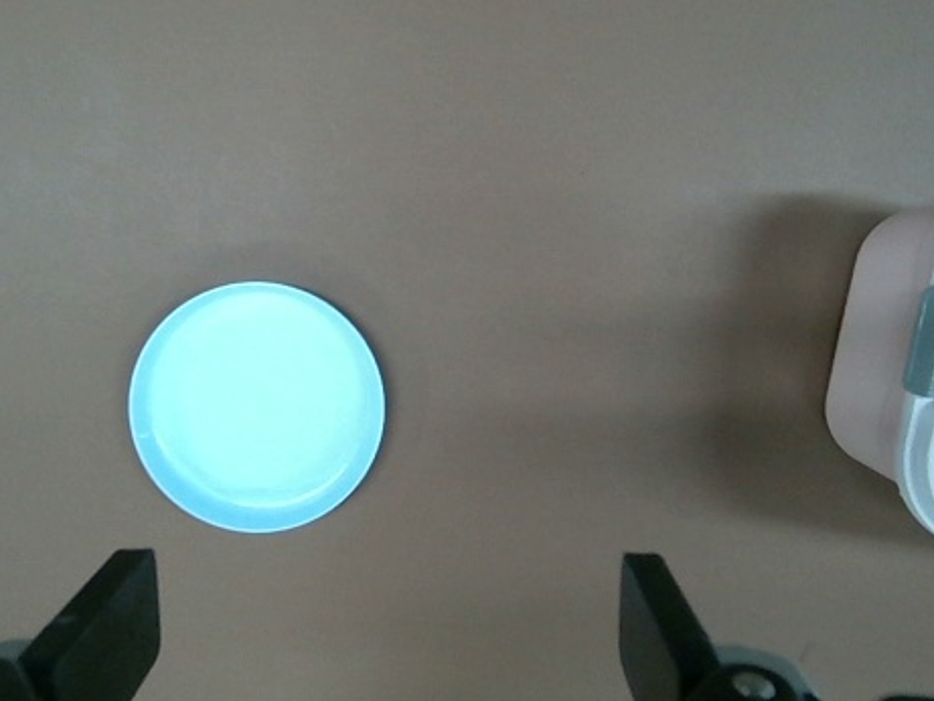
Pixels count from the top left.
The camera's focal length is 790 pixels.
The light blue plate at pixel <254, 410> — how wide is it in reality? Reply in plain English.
Measured across, the light blue plate at pixel <254, 410> comes to 188 mm.

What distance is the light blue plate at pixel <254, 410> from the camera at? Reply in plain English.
The light blue plate at pixel <254, 410> is at a depth of 588 mm.

